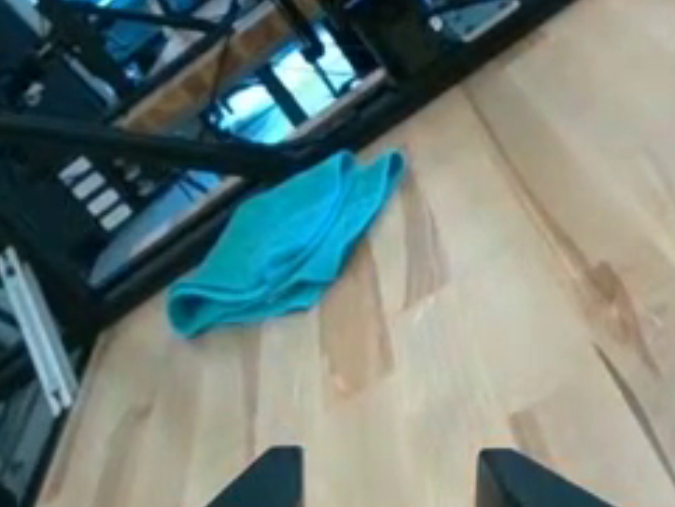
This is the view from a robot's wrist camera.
- What's the length of the vector from the surface at (7, 197) to the surface at (399, 354)?
A: 457 millimetres
B: 1366 millimetres
C: 948 millimetres
D: 658 millimetres
- A
- Report the point-to-point distance between the surface at (236, 26) and the surface at (110, 29).
A: 1263 millimetres
B: 604 millimetres
- B
- Which one is more in the foreground, the surface at (399, 354) or the surface at (7, 197)?
A: the surface at (7, 197)
B: the surface at (399, 354)
- B
- What's the distance from my viewpoint to the surface at (110, 29)?
A: 6844 millimetres
B: 3941 millimetres
C: 2269 millimetres
D: 1307 millimetres
- C
- Based on this photo, what's the distance between the surface at (530, 65) and the surface at (68, 469)?
A: 940 millimetres
B: 429 millimetres
- B
